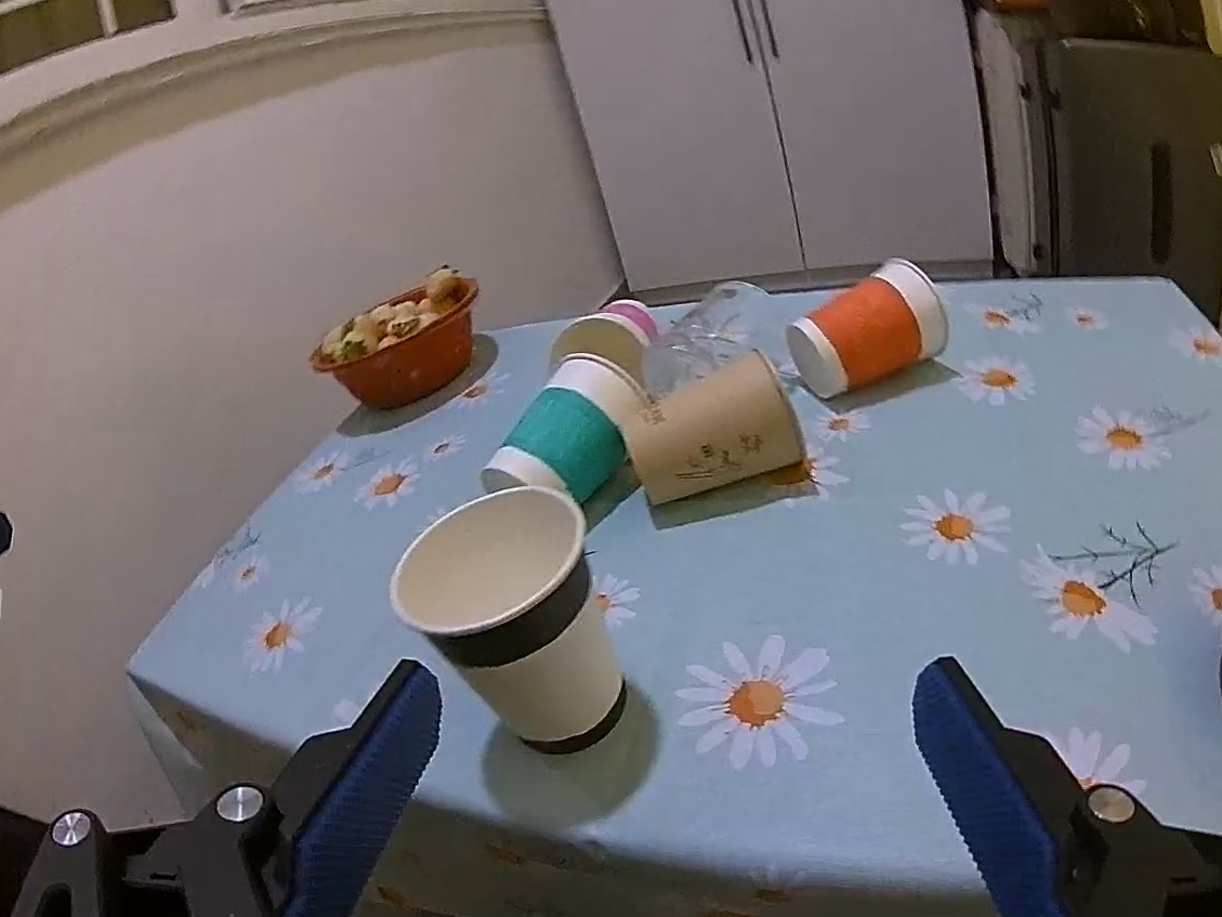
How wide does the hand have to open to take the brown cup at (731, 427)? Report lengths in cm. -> The brown cup at (731, 427): about 5.7 centimetres.
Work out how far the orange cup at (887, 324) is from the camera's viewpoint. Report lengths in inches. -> The camera is 15.6 inches from the orange cup at (887, 324).
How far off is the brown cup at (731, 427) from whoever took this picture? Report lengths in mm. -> 342 millimetres.
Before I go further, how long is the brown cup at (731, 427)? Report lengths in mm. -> It measures roughly 88 millimetres.
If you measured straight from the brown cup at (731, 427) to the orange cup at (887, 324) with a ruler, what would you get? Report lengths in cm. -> Looks like 13.9 centimetres.
